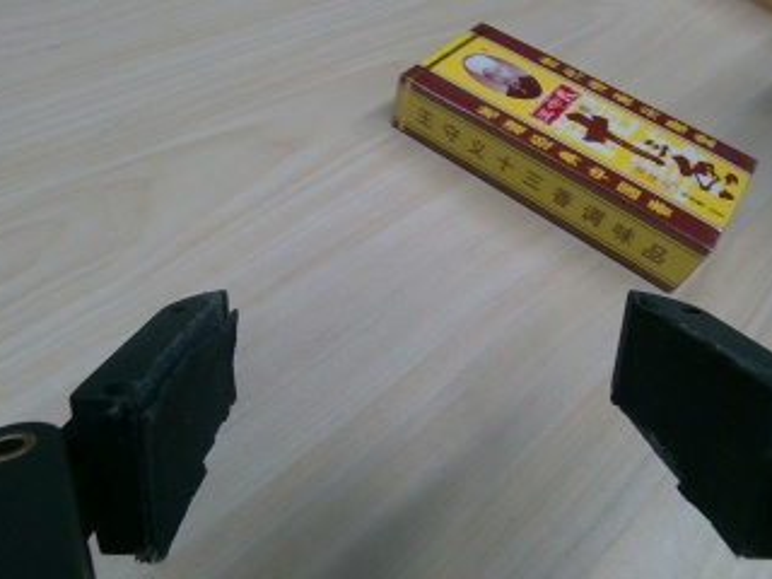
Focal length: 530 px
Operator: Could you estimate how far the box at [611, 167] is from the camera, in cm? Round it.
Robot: The depth is 17 cm.
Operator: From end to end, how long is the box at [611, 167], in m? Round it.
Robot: I'd say 0.12 m.
